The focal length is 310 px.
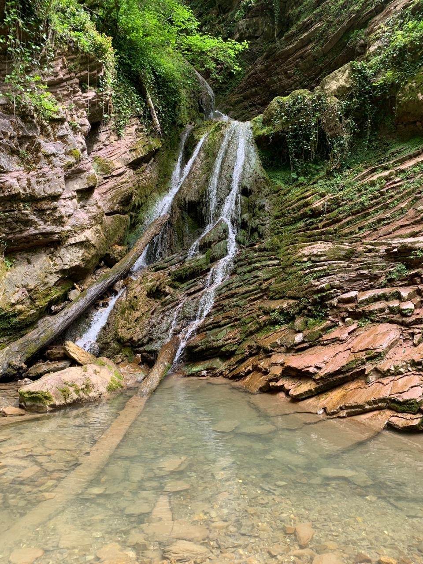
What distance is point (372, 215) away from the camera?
28.8ft

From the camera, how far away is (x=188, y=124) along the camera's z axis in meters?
17.1

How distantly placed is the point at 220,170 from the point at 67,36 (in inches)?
260

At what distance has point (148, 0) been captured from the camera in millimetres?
12484

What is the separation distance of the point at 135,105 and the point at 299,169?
7.31 m

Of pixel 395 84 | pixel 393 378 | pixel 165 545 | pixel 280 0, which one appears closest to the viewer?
pixel 165 545

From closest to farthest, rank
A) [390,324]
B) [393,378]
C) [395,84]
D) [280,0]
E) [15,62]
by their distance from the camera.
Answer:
[393,378]
[390,324]
[15,62]
[395,84]
[280,0]

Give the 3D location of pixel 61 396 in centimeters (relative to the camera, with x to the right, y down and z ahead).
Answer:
(-278, 213, 580)

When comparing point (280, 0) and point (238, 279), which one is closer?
point (238, 279)

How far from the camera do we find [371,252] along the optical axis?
741 centimetres

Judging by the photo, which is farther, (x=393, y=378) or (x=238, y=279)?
(x=238, y=279)

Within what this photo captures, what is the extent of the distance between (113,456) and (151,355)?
4951mm

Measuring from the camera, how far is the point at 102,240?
10.8m

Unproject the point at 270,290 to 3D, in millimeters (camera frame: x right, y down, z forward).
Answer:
(1534, 213, 8148)

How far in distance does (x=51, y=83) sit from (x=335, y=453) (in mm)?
11262

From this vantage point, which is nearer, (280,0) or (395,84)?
(395,84)

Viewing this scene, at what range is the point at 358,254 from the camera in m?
7.57

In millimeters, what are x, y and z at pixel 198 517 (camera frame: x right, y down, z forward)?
(-106, 1921, 2549)

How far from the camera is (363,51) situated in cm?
1436

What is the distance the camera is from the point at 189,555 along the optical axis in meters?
2.17

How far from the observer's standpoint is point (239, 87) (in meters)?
20.7

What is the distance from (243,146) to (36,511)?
1392 cm

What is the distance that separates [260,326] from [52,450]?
190 inches
